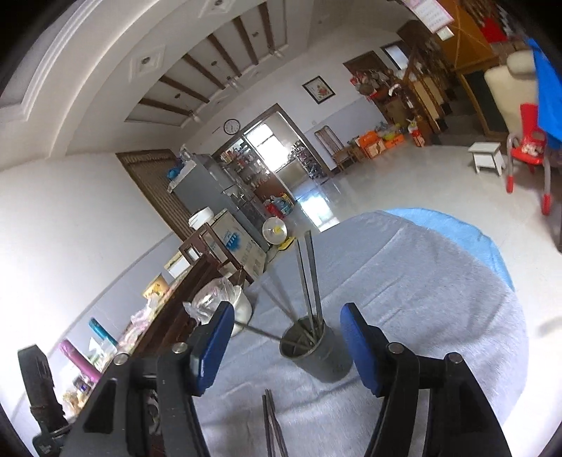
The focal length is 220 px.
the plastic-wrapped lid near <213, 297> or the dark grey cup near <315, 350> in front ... the dark grey cup
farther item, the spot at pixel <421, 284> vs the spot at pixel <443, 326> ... the spot at pixel <421, 284>
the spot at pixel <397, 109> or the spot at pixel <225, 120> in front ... the spot at pixel <397, 109>
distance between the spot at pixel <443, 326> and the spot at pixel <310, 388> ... 24cm
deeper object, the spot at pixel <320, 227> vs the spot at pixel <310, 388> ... the spot at pixel <320, 227>
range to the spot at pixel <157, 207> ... 245cm
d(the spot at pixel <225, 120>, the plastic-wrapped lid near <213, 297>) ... 459cm
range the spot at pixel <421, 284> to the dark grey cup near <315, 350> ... 23cm
